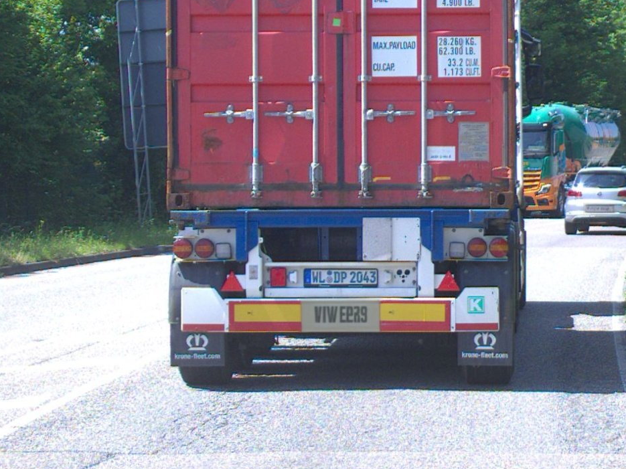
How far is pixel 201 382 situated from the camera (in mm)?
15650

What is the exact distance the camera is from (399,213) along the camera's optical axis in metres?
21.4

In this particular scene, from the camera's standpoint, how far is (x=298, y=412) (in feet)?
48.5

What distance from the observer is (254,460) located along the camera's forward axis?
12.2 metres

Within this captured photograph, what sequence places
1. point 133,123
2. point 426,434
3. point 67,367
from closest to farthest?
point 426,434 < point 67,367 < point 133,123

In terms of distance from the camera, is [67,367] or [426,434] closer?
[426,434]

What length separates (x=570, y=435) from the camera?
44.1 ft

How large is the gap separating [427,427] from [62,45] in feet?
119

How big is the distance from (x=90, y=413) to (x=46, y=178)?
35.4 meters

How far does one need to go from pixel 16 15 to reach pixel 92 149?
174 inches

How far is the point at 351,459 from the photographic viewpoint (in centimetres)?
1216

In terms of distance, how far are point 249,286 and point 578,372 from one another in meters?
3.29

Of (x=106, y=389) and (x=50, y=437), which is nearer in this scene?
(x=50, y=437)

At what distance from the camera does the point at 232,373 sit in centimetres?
1570

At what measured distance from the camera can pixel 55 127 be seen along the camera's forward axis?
158 ft

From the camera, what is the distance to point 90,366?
1800cm

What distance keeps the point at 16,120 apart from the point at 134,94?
856cm

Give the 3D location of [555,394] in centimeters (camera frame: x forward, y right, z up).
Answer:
(1561, 165, -109)

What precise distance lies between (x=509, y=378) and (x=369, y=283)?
115 centimetres

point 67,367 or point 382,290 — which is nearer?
point 382,290

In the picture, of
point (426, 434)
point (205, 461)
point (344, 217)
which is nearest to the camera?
point (205, 461)

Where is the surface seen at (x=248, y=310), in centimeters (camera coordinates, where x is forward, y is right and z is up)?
(1540, -43, -50)

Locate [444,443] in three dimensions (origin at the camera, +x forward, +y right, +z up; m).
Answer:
(13.04, 0.75, -1.18)
